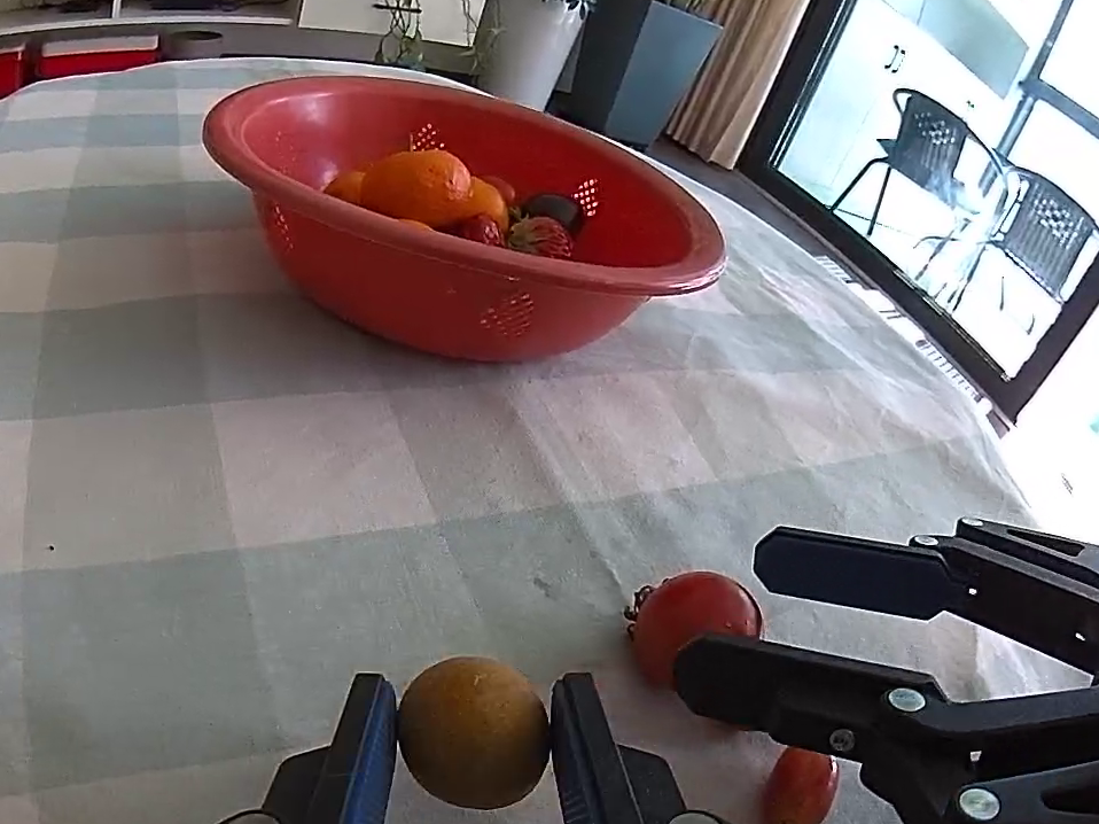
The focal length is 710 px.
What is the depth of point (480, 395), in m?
0.232
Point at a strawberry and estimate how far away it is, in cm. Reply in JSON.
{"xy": [535, 233], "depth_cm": 26.6}
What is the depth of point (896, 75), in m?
1.978
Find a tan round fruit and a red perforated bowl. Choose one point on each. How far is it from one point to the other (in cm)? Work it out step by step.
Tan round fruit: pixel (470, 721), depth ≈ 11.4 cm
Red perforated bowl: pixel (445, 296), depth ≈ 20.1 cm
Gap in the image plane ≈ 9.9 cm
Depth gap = 20.1 - 11.4 = 8.7 cm
Total distance = √(gap in the image plane² + depth gap²) = √(9.9² + 8.7²) = 13.2 cm
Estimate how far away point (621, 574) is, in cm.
19.6
